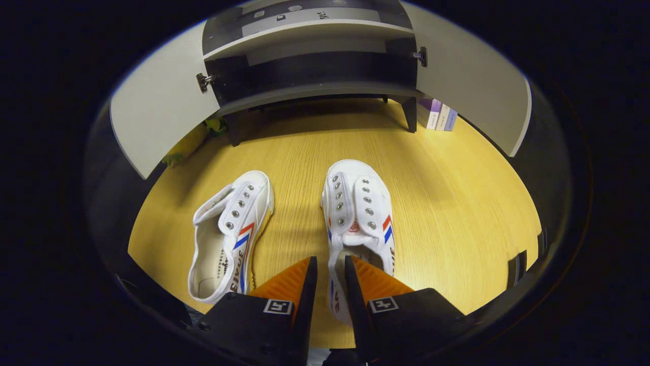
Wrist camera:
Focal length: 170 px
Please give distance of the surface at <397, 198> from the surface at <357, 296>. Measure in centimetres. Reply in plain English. Roughly 18.2 centimetres in a straight line.
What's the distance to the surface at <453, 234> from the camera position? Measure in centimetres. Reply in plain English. 17.5 centimetres from the camera.
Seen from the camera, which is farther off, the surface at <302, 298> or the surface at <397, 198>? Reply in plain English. The surface at <397, 198> sits farther back.
